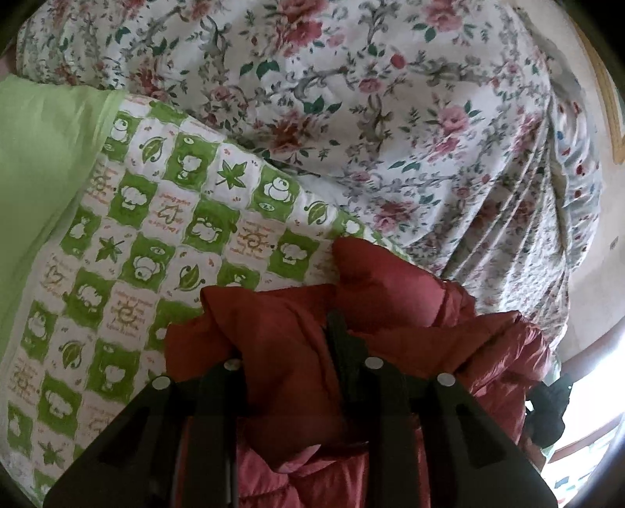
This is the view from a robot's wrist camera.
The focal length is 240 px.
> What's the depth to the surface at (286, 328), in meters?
0.102 meters
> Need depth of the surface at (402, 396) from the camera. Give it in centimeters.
6.2 centimeters
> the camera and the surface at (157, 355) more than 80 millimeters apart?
yes
